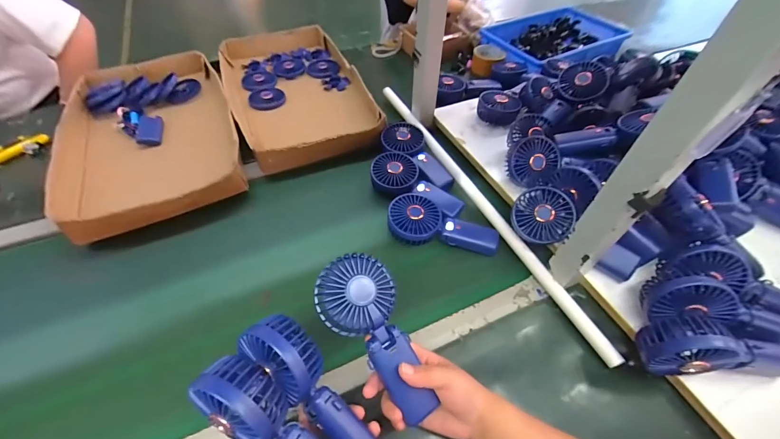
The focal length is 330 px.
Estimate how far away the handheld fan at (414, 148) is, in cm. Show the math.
Edges: (382, 131), (453, 182)
Real size ≈ 17.3 cm
Size in the image = √((453 − 382)² + (182 − 131)²) = 87 px
Depth = focal length × real size ÷ size in the image = 330 × 17.3 ÷ 87 = 65.6 cm
